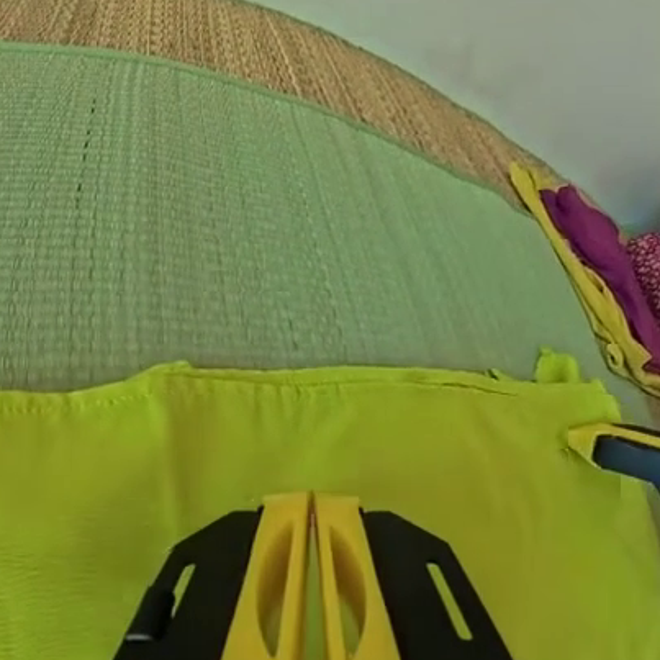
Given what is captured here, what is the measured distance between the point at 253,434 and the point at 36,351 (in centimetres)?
11.0

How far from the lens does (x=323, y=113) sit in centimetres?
47.9

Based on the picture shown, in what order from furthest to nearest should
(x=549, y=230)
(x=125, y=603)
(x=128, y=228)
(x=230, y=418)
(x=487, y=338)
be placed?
(x=549, y=230) → (x=487, y=338) → (x=128, y=228) → (x=230, y=418) → (x=125, y=603)

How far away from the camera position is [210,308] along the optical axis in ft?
0.845

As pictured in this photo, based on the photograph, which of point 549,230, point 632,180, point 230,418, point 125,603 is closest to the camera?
point 125,603

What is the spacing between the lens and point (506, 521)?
273mm

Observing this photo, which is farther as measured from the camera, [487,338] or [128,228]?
[487,338]

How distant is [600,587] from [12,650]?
0.395 meters

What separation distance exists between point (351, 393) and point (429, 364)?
92 mm

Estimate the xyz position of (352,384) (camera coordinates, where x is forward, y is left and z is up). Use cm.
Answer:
(26.9, -1.3, -3.1)

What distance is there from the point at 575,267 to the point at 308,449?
584mm

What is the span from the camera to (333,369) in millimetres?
268

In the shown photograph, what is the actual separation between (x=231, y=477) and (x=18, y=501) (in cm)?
9.1

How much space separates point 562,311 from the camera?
1.803 ft

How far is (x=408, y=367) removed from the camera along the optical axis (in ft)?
1.040

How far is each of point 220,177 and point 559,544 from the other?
36.0cm

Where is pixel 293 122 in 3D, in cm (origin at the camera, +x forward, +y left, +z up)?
(43.5, 3.1, 20.1)

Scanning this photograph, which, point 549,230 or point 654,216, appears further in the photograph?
point 654,216

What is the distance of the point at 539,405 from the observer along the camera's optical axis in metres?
0.370

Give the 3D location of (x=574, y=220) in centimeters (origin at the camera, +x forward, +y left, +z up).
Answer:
(70.1, -38.0, 20.0)

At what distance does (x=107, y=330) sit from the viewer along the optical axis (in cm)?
21.6

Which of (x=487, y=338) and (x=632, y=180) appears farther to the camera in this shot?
(x=632, y=180)

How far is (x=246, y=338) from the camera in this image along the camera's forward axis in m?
0.258
